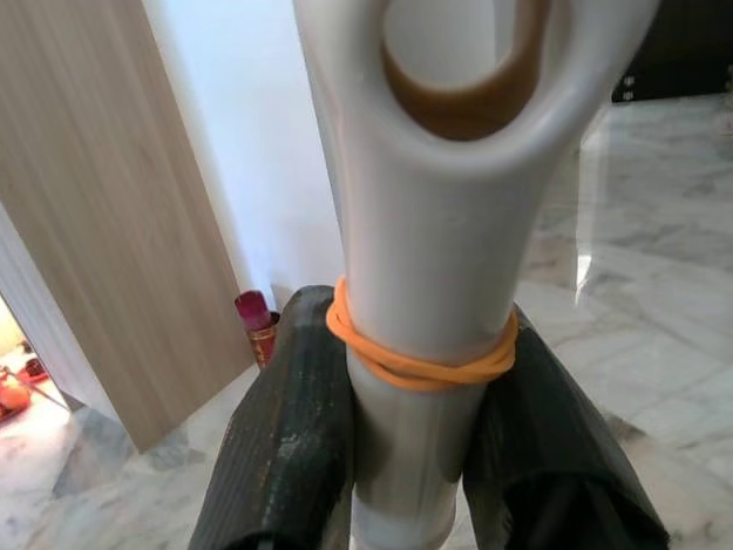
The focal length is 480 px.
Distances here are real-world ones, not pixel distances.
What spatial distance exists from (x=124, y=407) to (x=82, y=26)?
0.847 metres

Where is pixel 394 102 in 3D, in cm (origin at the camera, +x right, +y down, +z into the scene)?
(0.4, -2.3, 6.2)

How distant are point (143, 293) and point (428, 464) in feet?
3.976

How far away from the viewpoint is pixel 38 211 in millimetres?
954

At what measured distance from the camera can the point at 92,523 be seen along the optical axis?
1.042m

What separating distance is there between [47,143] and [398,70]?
1.117m

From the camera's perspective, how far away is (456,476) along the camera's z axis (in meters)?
0.079

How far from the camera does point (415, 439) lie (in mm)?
67

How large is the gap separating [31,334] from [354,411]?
1.500 m

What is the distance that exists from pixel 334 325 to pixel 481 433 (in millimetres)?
27

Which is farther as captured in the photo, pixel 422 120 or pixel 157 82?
pixel 157 82

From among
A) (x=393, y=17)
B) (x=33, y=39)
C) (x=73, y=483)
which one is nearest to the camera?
(x=393, y=17)

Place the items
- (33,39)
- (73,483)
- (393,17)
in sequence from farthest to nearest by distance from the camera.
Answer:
(73,483), (33,39), (393,17)

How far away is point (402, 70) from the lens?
6.8cm

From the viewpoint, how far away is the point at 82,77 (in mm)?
985

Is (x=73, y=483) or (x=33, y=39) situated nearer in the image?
(x=33, y=39)

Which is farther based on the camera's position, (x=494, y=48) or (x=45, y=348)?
(x=45, y=348)

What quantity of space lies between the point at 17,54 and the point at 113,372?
68.1cm

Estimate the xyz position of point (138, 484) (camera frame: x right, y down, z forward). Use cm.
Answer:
(-53.5, 49.3, 111.6)

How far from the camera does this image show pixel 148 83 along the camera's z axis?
1091 millimetres

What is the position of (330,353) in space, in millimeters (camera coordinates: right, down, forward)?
(-5, 11, 69)

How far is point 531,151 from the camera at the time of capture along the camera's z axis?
0.204ft

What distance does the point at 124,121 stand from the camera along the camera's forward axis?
106.1 cm
